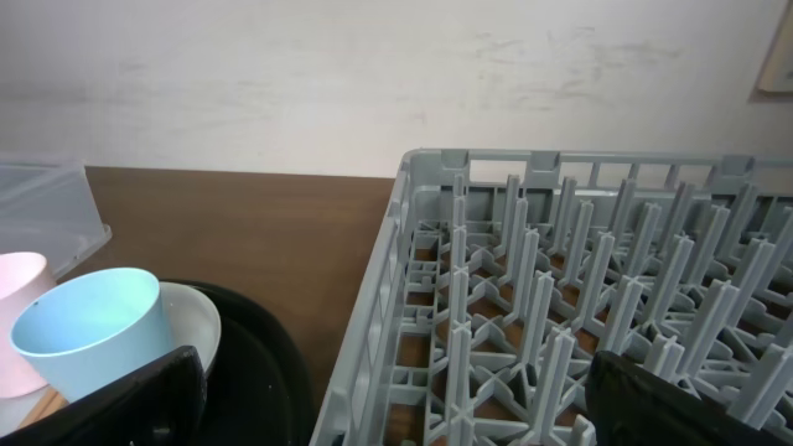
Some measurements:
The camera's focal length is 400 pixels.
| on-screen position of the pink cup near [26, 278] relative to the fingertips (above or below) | Above |
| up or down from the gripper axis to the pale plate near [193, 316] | Down |
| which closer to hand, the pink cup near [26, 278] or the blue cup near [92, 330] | The blue cup |
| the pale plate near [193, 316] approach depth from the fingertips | 21.4 cm |
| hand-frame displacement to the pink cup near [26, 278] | 26.5 cm left / 8.5 cm down / 17.0 cm forward |
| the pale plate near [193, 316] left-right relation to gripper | Left |
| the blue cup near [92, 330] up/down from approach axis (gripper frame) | 10.5 cm down |
